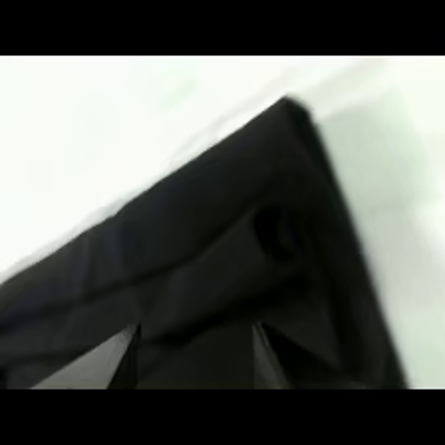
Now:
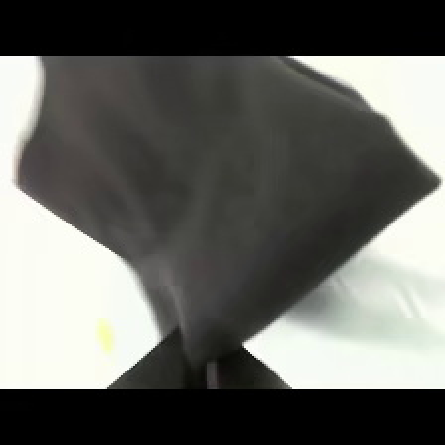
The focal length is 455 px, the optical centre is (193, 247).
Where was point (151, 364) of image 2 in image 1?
on the gripper
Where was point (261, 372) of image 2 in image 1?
on the gripper
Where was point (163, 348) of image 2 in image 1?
on the gripper
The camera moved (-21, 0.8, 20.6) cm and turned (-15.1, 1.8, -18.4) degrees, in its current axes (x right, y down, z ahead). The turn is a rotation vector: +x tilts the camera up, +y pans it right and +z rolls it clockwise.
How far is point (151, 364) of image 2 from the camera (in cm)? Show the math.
Match in image 1: it moves with the camera, so can't triangulate
Estimated depth: about 14.6 cm
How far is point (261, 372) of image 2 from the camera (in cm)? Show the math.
Match in image 1: it moves with the camera, so can't triangulate
Estimated depth: about 14.1 cm
